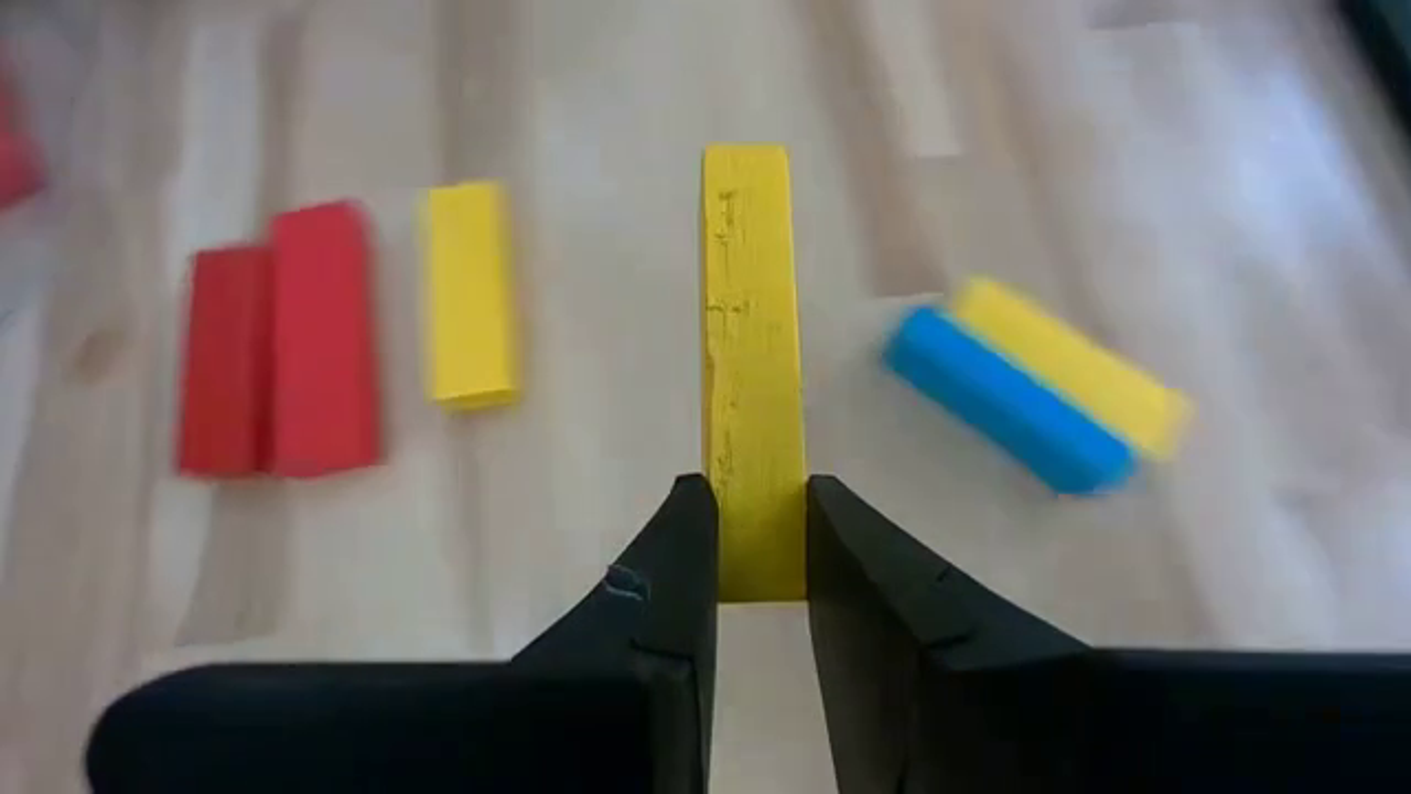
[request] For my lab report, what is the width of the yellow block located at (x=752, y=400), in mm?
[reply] 15 millimetres
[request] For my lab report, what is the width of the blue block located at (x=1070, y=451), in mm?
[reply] 23 millimetres
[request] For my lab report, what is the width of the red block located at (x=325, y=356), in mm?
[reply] 29 millimetres
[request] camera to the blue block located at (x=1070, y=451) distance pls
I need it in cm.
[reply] 20.7 centimetres
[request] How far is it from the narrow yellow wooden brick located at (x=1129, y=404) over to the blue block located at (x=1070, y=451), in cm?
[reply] 2.7 centimetres
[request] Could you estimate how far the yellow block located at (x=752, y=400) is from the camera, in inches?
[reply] 4.3 inches
